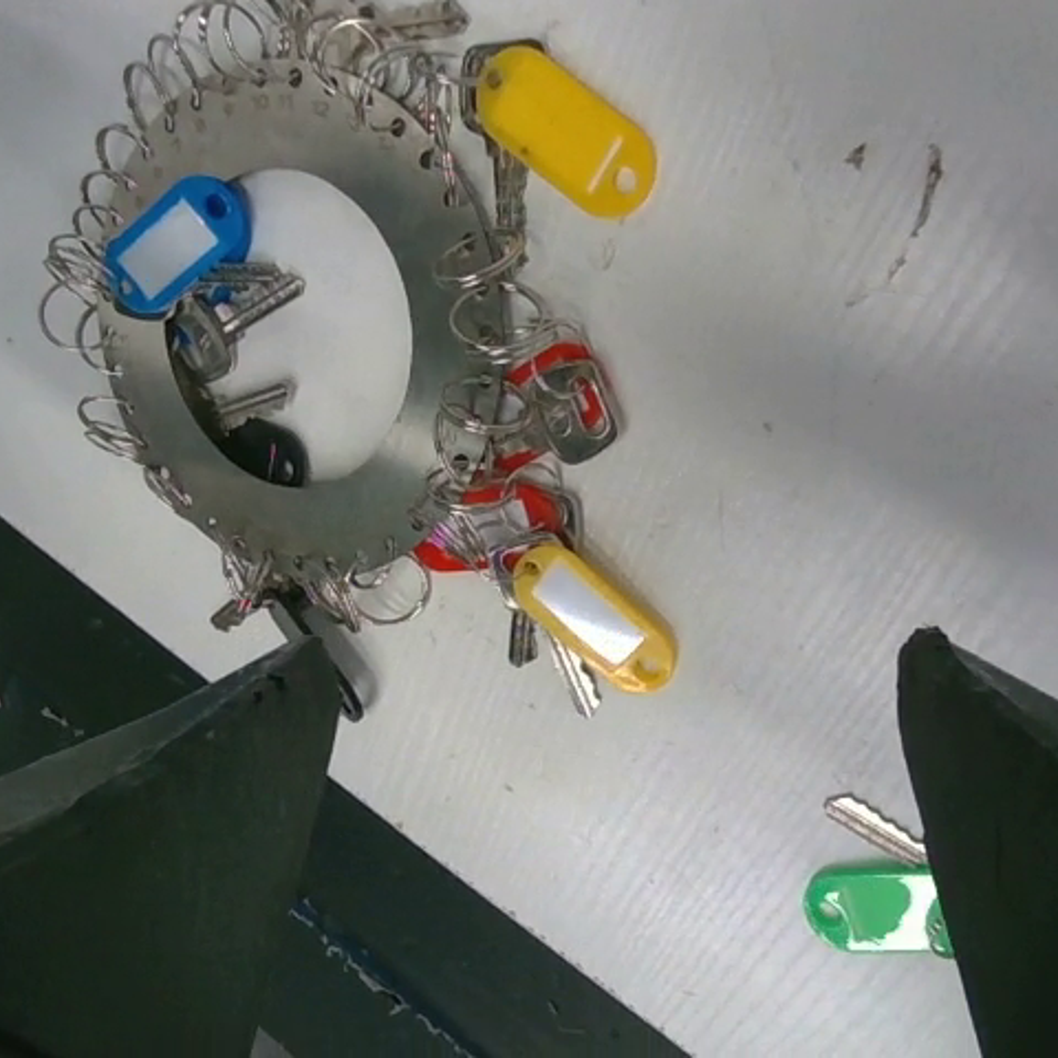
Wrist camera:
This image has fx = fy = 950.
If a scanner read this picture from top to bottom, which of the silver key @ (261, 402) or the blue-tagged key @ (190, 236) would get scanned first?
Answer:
the blue-tagged key
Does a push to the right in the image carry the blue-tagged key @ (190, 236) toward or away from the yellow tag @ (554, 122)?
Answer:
toward
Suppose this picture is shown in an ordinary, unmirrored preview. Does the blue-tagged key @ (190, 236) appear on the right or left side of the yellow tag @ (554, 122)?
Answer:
left
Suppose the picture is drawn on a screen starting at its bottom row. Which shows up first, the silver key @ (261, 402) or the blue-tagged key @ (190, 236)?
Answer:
the silver key
